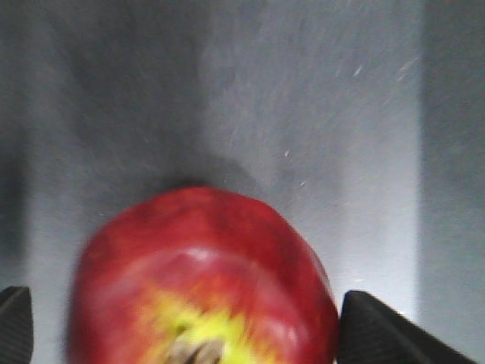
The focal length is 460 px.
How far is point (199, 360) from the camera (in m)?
0.103
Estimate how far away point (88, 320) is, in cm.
11.0
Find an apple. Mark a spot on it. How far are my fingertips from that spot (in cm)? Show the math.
Where the fingertips would meet: pixel (192, 322), depth ≈ 12.0 cm
Apple: pixel (203, 324), depth ≈ 10.2 cm
Ahead = object depth − fingertip depth = 10.2 − 12.0 = -1.8 cm
Right of the fingertips ≈ 0.2 cm
Down from the fingertips ≈ -0.4 cm
Total distance = √(ahead² + right² + down²) = √((-1.8)² + 0.2² + (-0.4)²) = 1.9 cm
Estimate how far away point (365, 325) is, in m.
0.103
